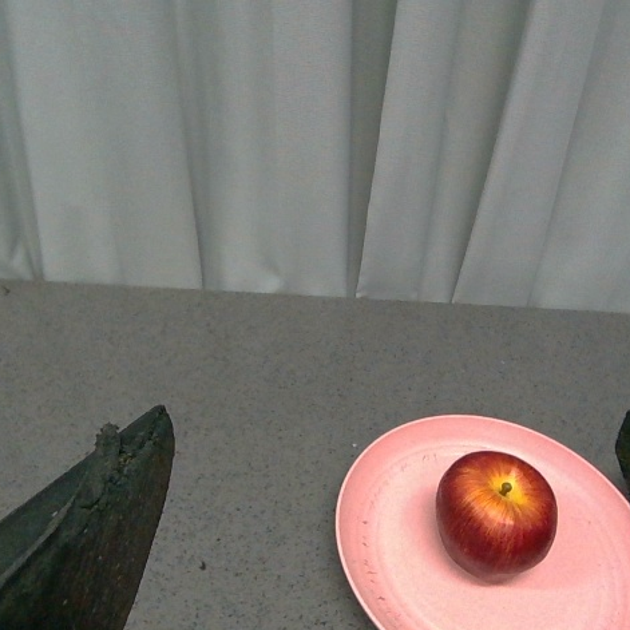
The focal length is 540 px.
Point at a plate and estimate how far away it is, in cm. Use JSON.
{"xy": [590, 591], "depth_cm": 36.8}
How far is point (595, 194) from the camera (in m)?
0.62
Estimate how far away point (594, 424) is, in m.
0.52
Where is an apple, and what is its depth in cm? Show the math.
Position in the image: (495, 502)
Endpoints: (496, 451), (496, 581)
Size in pixels = 581 − 451 = 130 px
Physical size ≈ 8.3 cm
Distance from the camera = focal length × physical size / size in pixels = 540 × 8.3 / 130 = 34.5 cm
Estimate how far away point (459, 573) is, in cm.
37.5
